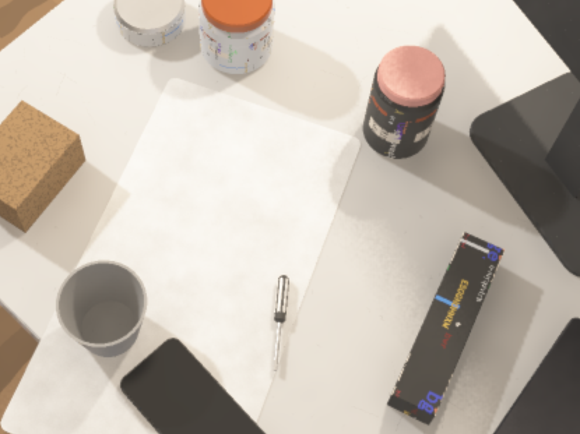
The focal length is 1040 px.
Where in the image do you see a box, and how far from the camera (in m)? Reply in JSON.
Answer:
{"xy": [23, 165], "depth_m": 1.081}

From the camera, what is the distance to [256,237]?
1.126 m

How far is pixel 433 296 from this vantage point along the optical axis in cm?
111.0

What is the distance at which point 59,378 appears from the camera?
3.442 feet

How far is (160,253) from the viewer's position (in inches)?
43.78

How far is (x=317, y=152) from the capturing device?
117.3 centimetres

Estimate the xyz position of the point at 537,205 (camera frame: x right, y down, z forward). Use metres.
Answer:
(0.268, -0.013, 1.149)

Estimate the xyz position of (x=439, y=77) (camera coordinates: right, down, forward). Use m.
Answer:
(0.153, -0.144, 1.073)

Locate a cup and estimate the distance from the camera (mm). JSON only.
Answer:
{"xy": [102, 307], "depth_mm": 1079}

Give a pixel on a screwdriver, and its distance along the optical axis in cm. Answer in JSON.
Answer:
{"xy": [280, 311], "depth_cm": 107.9}

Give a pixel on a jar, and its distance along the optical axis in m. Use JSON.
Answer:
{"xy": [236, 21], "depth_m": 1.127}

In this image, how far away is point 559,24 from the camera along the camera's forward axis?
107.4cm

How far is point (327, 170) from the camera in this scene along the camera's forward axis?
1164 mm

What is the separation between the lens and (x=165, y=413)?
3.388 ft
